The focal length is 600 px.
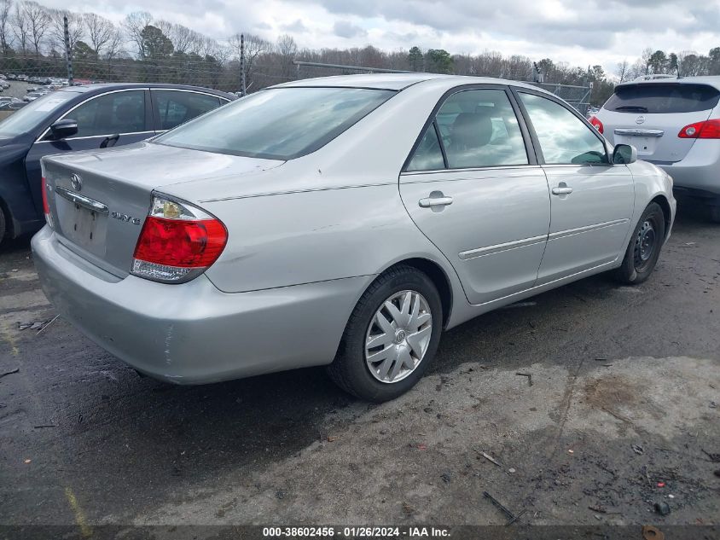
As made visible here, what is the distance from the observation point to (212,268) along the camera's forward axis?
2.33 meters

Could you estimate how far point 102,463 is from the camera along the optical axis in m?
2.61

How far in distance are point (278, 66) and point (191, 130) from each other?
975 cm

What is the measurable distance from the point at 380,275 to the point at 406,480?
37.0 inches

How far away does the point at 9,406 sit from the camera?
3.06 m

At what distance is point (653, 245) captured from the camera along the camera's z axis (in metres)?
5.17

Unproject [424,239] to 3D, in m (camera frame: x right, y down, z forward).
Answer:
(0.32, -0.15, 2.99)

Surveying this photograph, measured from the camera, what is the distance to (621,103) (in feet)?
25.1

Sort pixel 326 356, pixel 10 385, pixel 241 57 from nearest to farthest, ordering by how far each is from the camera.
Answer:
1. pixel 326 356
2. pixel 10 385
3. pixel 241 57

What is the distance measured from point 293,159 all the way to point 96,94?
426 centimetres

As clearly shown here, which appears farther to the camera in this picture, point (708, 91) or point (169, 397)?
point (708, 91)

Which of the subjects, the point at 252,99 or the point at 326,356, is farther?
the point at 252,99

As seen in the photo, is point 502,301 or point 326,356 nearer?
point 326,356

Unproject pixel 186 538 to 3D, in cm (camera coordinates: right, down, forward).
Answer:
(-63, 98, 218)

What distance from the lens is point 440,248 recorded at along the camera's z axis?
3088mm

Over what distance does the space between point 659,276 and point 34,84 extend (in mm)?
11461

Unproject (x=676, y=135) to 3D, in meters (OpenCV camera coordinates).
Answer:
(3.63, -1.55, 6.89)

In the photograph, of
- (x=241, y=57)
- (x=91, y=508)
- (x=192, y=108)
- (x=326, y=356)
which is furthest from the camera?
(x=241, y=57)

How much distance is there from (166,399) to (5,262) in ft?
11.0

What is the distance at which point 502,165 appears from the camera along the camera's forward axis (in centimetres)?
355

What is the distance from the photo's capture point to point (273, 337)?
254 centimetres

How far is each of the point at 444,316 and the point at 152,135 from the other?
421cm

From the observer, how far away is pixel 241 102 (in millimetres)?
3788
